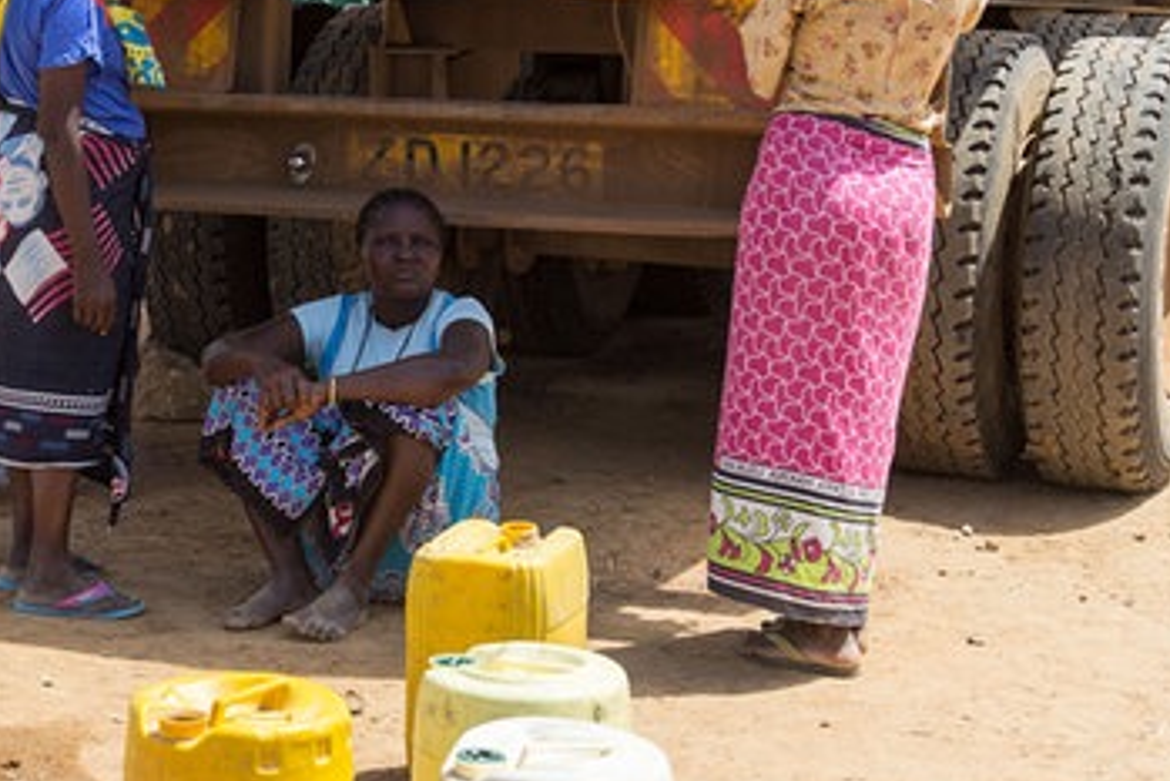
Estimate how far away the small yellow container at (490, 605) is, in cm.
417.2
